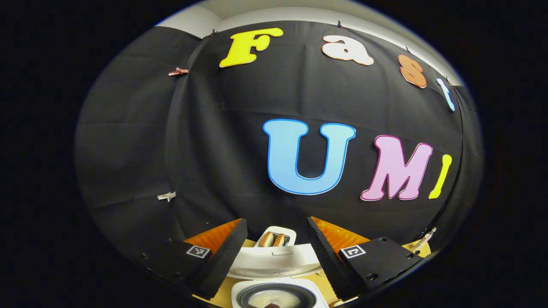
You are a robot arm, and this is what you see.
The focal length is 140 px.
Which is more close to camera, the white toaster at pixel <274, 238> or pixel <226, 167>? the white toaster at pixel <274, 238>
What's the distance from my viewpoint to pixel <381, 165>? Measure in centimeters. 39.6 cm
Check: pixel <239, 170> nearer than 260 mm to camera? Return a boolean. false
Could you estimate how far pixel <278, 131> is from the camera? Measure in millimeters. 475 mm
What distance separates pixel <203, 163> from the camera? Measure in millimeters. 555 mm
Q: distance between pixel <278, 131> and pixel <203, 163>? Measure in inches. 14.5 in
